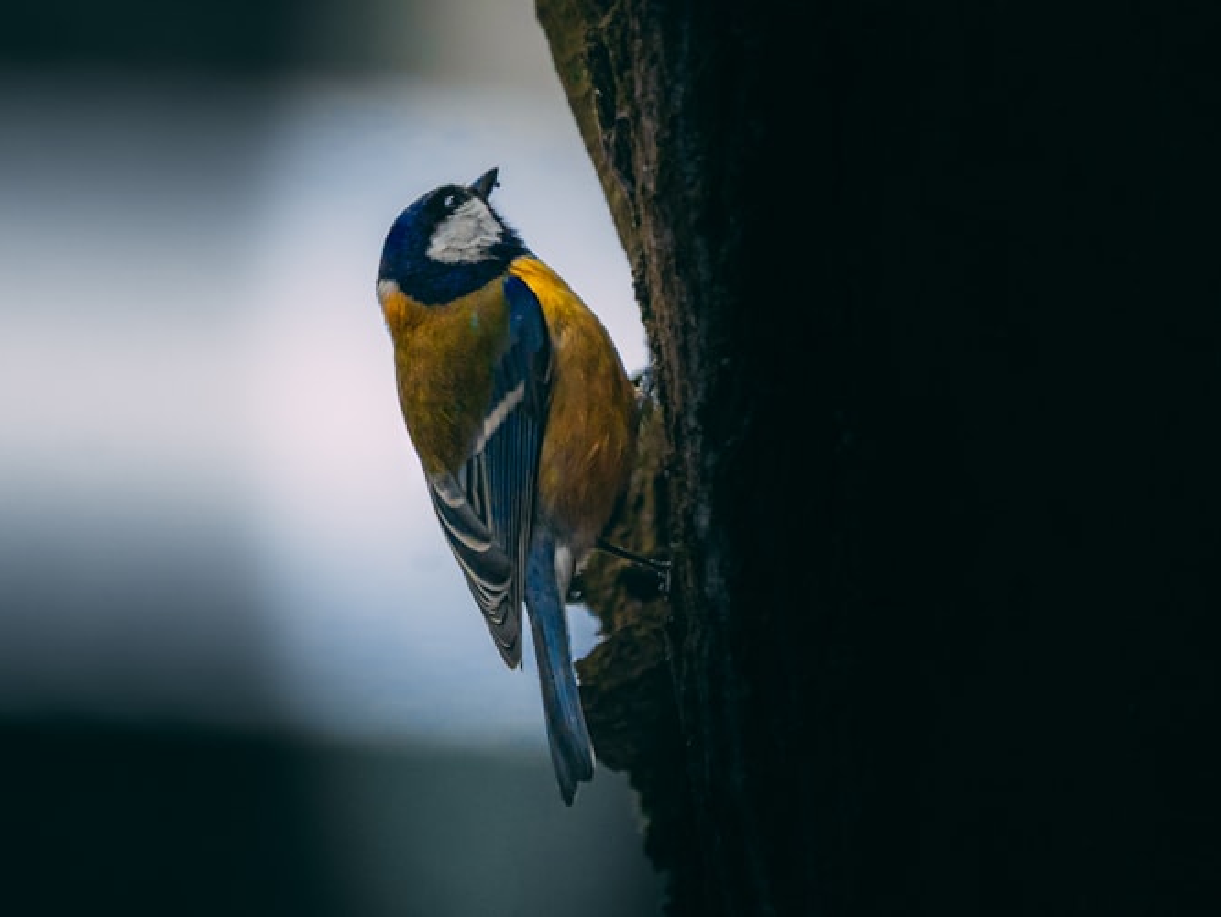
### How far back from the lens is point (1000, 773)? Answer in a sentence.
The camera is separated from point (1000, 773) by 16.6 centimeters.

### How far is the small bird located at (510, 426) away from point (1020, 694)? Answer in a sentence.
From the small bird located at (510, 426) to point (1020, 694) it is 14.4 centimeters.

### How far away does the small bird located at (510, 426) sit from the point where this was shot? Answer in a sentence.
Along the camera's viewing axis, the small bird located at (510, 426) is 29.2 centimeters out.

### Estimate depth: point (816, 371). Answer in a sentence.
From the look of it, point (816, 371) is 16.7 centimeters from the camera.

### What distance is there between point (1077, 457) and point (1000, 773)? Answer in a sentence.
The direct distance between point (1077, 457) and point (1000, 773) works out to 3.8 centimeters.

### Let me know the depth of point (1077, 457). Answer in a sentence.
Point (1077, 457) has a depth from the camera of 16.0 centimeters.

